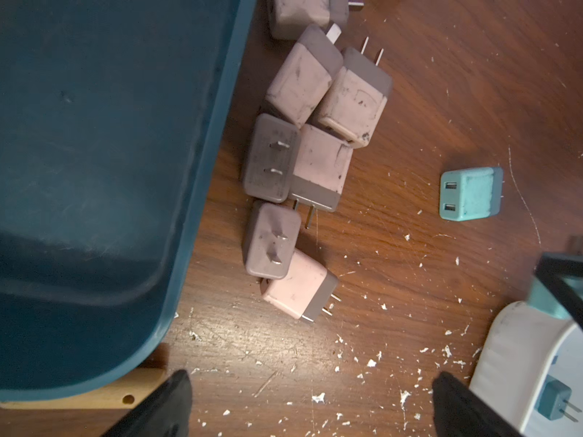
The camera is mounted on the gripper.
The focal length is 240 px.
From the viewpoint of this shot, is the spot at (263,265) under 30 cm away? yep
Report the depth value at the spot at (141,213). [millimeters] roughly 165 mm
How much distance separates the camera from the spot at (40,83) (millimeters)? roughly 144 mm
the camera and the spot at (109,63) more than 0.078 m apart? yep
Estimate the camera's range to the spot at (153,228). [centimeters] roughly 16.8 cm
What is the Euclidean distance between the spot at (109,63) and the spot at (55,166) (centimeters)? roughly 6.3 cm
